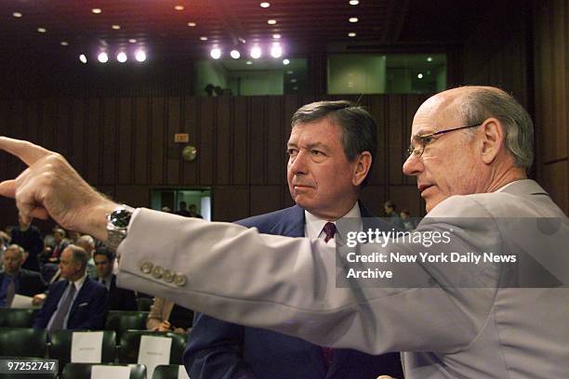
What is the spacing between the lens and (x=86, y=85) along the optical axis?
41.2 ft

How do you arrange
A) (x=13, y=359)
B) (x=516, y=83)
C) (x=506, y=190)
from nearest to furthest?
(x=506, y=190)
(x=13, y=359)
(x=516, y=83)

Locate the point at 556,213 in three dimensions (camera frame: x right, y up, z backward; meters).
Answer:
(0.44, -0.04, -0.96)

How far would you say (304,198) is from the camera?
183cm

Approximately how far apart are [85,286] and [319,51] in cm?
814

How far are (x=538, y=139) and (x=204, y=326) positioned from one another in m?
6.93

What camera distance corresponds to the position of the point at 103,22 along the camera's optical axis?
395 inches

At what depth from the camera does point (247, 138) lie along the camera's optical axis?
11.5 metres

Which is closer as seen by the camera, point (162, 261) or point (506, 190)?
point (162, 261)

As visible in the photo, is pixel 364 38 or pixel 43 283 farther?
pixel 364 38

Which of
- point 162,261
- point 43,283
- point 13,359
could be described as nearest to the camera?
point 162,261

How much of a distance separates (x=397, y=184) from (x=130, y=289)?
1043 centimetres

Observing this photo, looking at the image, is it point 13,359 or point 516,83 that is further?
point 516,83

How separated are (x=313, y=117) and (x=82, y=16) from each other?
8911 mm

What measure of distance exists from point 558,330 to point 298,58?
11423 millimetres

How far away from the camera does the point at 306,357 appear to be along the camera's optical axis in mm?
1552

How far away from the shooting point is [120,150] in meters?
11.7

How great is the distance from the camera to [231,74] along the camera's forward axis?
12.8 metres

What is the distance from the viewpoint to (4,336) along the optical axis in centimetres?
401

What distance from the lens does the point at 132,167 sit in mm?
11648

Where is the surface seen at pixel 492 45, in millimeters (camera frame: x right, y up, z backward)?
(3213, 2235, -9227)

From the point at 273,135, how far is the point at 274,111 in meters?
0.47

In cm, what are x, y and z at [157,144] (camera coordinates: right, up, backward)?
(-247, 88, -1162)
